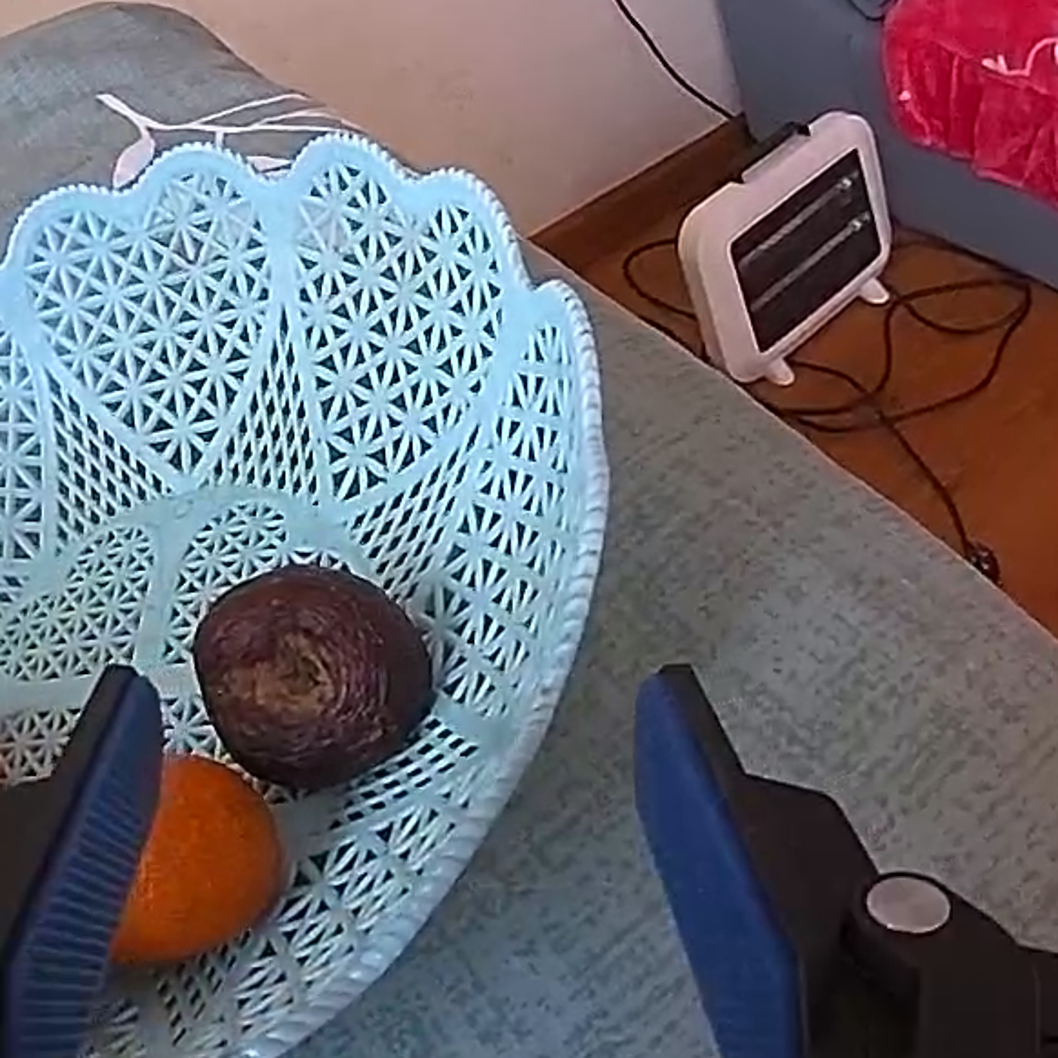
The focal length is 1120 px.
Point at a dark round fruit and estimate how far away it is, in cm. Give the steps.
Position in the image: (313, 669)
Opposite edges: (214, 723), (412, 624)
Size in the image = sqrt((412 - 214)**2 + (723 - 624)**2) = 221 px
Physical size ~ 3.8 cm
Distance = focal length * physical size / size in the image = 1120 * 3.8 / 221 = 19.3 cm
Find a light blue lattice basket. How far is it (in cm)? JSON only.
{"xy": [202, 375], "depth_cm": 26.1}
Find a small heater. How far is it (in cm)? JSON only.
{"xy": [788, 242], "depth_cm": 123.6}
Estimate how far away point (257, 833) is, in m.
0.166
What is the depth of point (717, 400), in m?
0.231
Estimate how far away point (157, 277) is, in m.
0.263
